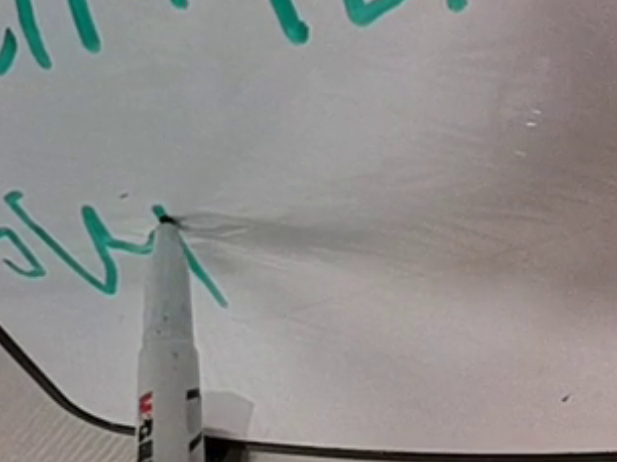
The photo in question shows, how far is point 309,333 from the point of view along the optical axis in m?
0.163

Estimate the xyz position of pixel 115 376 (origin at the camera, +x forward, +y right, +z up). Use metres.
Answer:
(0.195, -0.055, -0.043)

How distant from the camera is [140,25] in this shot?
0.105m

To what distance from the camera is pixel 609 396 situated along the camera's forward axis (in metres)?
0.168

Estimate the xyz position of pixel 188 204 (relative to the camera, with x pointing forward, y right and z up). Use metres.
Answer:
(0.135, -0.024, 0.005)

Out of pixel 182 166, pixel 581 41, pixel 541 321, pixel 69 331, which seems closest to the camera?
pixel 581 41

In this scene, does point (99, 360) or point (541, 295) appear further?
point (99, 360)

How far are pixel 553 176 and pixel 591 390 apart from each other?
0.246ft

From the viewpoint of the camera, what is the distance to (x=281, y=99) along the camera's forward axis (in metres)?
0.114

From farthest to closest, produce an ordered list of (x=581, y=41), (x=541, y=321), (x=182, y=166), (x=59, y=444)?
(x=59, y=444), (x=541, y=321), (x=182, y=166), (x=581, y=41)

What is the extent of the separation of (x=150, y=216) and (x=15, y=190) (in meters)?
0.031

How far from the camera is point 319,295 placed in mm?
152

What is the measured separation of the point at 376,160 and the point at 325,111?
0.044 ft

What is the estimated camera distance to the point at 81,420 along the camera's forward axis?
25.0 centimetres

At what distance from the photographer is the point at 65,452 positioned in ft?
0.818

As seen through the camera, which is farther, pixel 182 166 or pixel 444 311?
pixel 444 311

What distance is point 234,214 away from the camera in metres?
0.136

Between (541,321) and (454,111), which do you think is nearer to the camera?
(454,111)

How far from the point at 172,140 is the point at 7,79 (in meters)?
0.033

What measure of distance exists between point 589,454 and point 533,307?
0.248 ft

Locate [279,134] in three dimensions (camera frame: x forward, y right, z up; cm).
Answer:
(12.0, -0.5, 1.7)

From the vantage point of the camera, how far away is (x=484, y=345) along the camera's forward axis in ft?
0.517

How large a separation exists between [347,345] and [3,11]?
0.107 m
